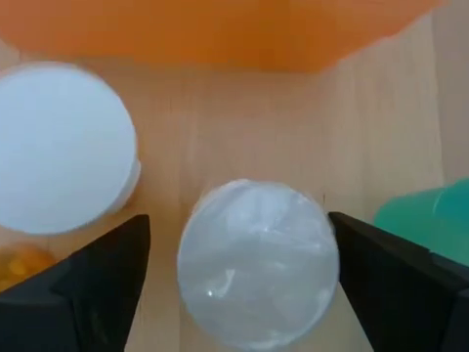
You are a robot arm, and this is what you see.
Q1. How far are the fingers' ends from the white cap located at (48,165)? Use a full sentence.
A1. The white cap located at (48,165) lies roughly 63 mm from the fingertips.

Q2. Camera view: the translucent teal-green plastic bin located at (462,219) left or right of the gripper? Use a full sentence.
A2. To line up with the translucent teal-green plastic bin located at (462,219), the gripper must shift right.

